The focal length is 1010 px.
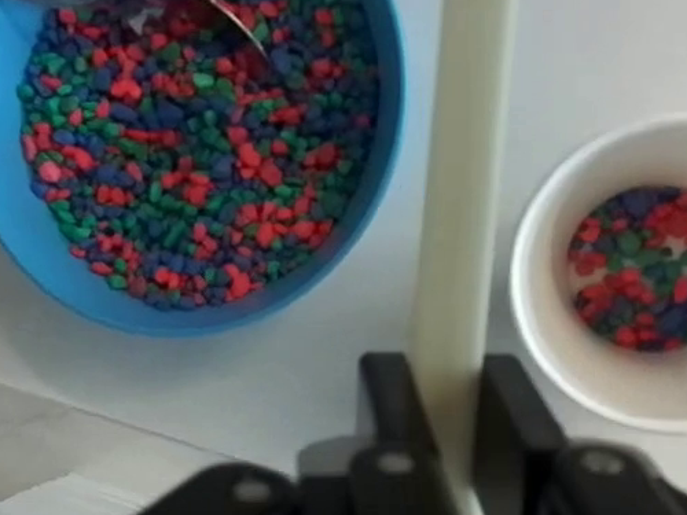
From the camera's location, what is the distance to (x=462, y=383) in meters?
0.158

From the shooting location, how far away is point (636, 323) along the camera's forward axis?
385 millimetres

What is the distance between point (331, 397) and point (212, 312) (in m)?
0.076

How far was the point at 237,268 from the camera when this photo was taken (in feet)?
1.267

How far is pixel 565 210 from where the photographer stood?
34.3cm

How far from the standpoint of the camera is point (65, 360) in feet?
1.483

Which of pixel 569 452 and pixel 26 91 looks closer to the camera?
pixel 569 452

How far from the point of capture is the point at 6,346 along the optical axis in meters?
0.458

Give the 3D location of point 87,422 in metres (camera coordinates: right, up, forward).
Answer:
(-0.117, -0.075, 0.449)

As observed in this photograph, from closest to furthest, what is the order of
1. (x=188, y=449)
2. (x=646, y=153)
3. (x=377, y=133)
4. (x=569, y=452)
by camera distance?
(x=569, y=452) → (x=646, y=153) → (x=377, y=133) → (x=188, y=449)

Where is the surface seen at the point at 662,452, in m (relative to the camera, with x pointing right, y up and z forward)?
(0.123, -0.076, 0.400)

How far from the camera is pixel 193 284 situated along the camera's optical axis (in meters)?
0.385

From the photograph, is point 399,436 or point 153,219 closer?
point 399,436

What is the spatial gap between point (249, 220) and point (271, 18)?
0.077m

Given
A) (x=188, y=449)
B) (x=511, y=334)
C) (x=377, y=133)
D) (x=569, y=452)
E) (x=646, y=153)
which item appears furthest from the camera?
(x=188, y=449)

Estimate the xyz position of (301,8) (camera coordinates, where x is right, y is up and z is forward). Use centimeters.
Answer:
(-1.6, 9.3, 38.5)

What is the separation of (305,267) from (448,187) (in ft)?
0.733

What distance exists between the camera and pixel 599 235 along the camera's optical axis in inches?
15.22

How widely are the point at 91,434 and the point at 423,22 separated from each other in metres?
0.230

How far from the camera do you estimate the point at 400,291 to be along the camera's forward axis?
1.378ft

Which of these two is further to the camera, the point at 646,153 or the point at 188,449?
the point at 188,449

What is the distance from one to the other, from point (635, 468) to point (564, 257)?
0.853 feet

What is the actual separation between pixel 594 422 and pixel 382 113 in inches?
5.82
